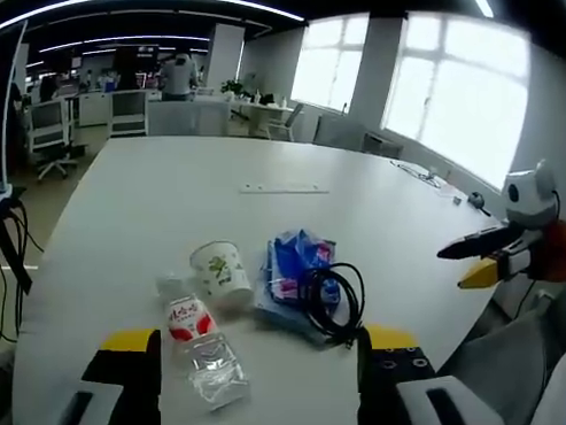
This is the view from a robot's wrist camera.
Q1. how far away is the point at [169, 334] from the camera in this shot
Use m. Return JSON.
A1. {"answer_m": 0.24}

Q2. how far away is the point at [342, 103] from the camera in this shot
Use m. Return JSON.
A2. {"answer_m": 3.51}

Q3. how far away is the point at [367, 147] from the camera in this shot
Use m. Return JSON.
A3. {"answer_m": 2.38}

